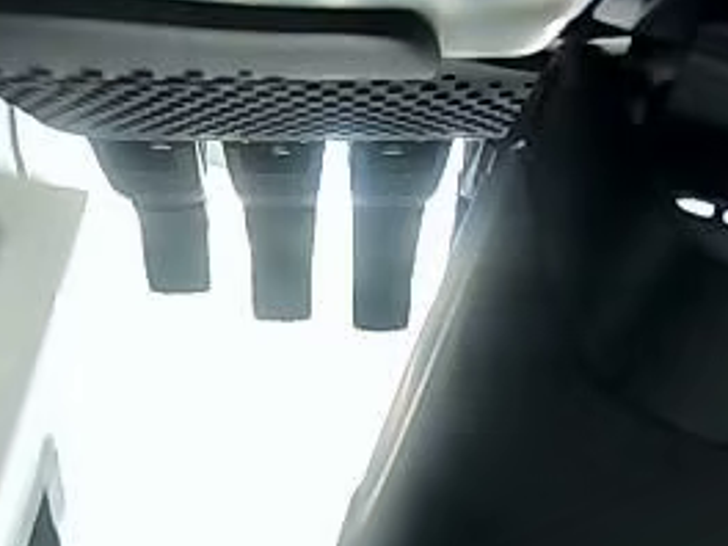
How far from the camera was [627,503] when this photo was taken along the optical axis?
2.49 inches

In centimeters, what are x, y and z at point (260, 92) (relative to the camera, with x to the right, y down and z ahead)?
(-1.0, -1.7, 7.8)

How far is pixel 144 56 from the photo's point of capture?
61mm

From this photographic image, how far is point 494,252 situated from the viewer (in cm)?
6.5

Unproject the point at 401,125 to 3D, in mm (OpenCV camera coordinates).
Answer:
(4, -15, 86)

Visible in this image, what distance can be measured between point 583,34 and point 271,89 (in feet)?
0.096

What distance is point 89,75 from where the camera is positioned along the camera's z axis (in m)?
0.068

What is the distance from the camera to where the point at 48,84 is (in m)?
0.072

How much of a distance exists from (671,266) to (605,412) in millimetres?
12

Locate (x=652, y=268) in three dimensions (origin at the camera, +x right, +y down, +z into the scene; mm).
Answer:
(19, 0, 56)

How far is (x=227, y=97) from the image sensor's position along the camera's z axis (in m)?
0.082

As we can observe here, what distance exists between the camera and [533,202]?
0.063m

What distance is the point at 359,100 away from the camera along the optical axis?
7.6 cm

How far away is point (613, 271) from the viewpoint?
57 mm
